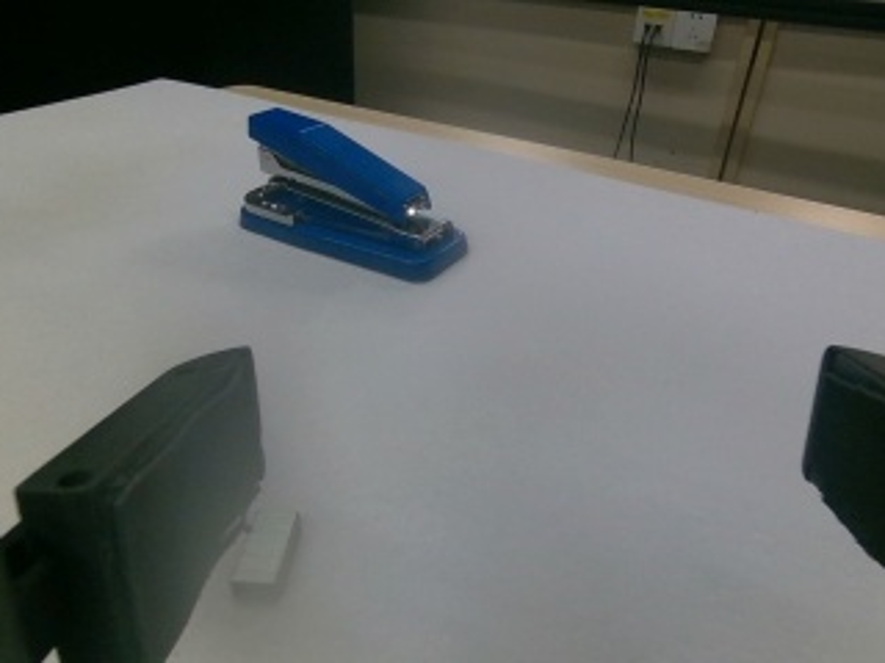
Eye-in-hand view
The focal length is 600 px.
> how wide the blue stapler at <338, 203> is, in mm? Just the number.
59
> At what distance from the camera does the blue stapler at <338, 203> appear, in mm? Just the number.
325
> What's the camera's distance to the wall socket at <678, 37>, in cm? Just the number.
131.1
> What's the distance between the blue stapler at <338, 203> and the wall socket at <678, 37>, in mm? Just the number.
1252
